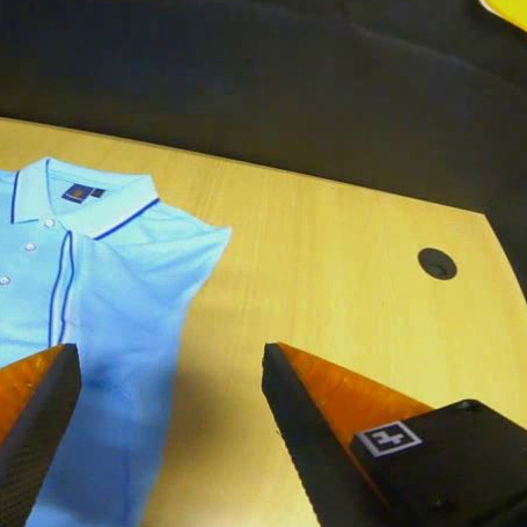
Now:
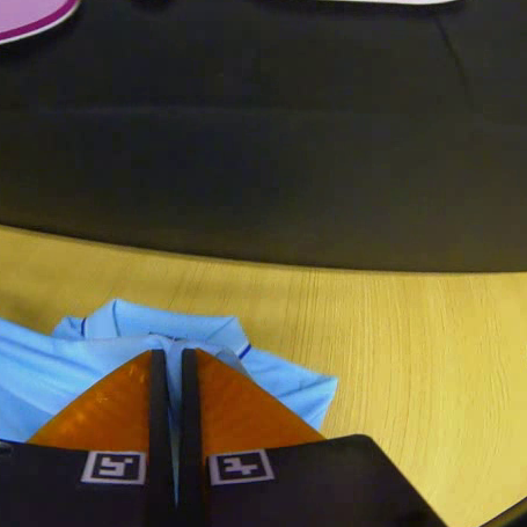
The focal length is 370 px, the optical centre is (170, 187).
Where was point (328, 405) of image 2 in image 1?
[220, 252]
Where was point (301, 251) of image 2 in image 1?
[210, 136]
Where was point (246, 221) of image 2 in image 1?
[166, 99]
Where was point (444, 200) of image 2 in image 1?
[329, 95]
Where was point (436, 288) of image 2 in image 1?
[329, 189]
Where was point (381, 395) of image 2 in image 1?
[272, 258]
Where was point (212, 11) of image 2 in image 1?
out of view
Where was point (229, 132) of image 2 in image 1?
[162, 13]
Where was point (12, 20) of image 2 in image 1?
out of view
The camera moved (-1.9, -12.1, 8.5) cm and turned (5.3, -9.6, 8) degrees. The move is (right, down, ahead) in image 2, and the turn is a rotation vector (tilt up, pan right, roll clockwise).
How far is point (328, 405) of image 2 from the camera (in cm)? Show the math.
Same point in image 1: (220, 252)
Lens distortion: too large to triangulate
Estimated depth ≈ 24.3 cm
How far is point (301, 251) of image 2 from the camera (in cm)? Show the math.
Same point in image 1: (210, 136)
Lens distortion: too large to triangulate
Estimated depth ≈ 37.4 cm
